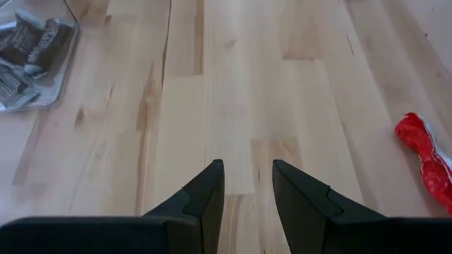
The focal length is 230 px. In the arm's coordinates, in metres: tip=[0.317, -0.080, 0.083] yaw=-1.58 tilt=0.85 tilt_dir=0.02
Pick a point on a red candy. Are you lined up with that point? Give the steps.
Red candy: at (426, 161)
Going straight down, the gripper lands at: (244, 203)
Offset right in the picture ~ 0.139 m
Offset up in the picture ~ 0.025 m
Picture right, in the arm's axes = (cos(yaw), sin(yaw)) = (cos(-1.58), sin(-1.58)) = (-0.009, -1.000)
Picture up, in the arm's axes = (-sin(yaw), cos(yaw)) = (1.000, -0.009)
Move = offset right * picture right + offset up * picture up = 0.139 * (-0.009, -1.000) + 0.025 * (1.000, -0.009) = (0.024, -0.139) m
New position = tip + move = (0.317, -0.080) + (0.024, -0.139) = (0.341, -0.219) m
Length of the move = sqrt(0.024**2 + (-0.139)**2) = 0.141 m
Lined up (within 0.02 m)? 0.141 >= 0.02, so no
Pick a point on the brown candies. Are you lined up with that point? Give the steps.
Brown candies: at (32, 52)
Going straight down, the gripper lands at: (244, 203)
Offset right in the picture ~ -0.233 m
Offset up in the picture ~ 0.161 m
Picture right, in the arm's axes = (cos(yaw), sin(yaw)) = (cos(-1.58), sin(-1.58)) = (-0.009, -1.000)
Picture up, in the arm's axes = (-sin(yaw), cos(yaw)) = (1.000, -0.009)
Move = offset right * picture right + offset up * picture up = -0.233 * (-0.009, -1.000) + 0.161 * (1.000, -0.009) = (0.163, 0.232) m
New position = tip + move = (0.317, -0.080) + (0.163, 0.232) = (0.480, 0.152) m
Length of the move = sqrt(0.163**2 + 0.232**2) = 0.284 m
Lined up (within 0.02 m)? 0.284 >= 0.02, so no
